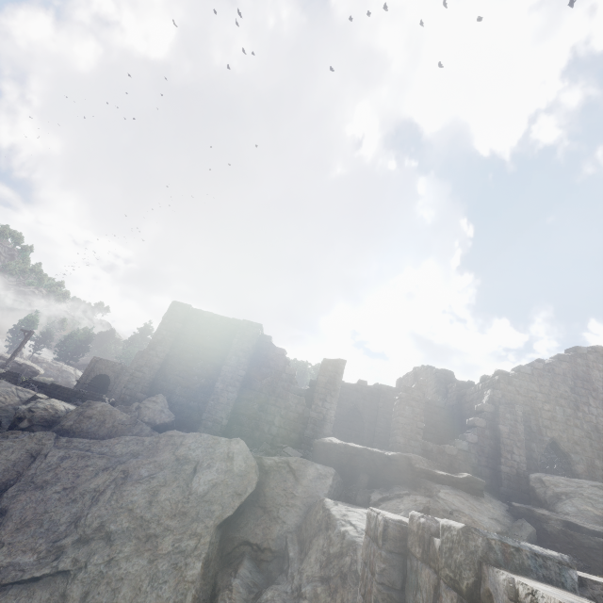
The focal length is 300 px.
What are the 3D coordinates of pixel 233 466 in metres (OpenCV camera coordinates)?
(-2.39, 5.78, 10.55)

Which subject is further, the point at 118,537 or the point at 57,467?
the point at 57,467

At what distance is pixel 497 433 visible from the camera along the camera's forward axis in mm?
16203

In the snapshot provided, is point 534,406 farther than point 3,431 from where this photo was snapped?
Yes

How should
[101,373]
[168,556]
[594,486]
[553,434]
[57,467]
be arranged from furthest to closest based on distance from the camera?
[101,373] → [553,434] → [594,486] → [57,467] → [168,556]

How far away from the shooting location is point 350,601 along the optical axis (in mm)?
5949

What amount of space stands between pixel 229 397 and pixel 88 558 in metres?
8.30

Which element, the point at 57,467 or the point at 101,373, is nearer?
the point at 57,467

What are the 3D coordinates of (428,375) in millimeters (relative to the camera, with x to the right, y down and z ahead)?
(12169, 7103, 28953)

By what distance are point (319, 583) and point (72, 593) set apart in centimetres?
652

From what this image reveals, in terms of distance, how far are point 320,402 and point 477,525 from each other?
8.06 metres

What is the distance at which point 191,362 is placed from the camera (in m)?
17.4

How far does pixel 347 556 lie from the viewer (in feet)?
22.6

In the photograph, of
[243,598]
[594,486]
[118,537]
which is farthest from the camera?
[594,486]

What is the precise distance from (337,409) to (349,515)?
13309 mm

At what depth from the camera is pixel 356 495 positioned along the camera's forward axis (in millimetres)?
11359

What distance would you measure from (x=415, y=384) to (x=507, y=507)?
20.6ft

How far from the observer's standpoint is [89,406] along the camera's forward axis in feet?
46.8

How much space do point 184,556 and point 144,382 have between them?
10.1 metres

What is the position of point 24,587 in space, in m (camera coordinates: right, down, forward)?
(-7.34, 7.59, 8.01)

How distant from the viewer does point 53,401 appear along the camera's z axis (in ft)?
48.8

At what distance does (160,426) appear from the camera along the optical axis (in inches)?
525

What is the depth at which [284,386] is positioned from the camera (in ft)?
55.7
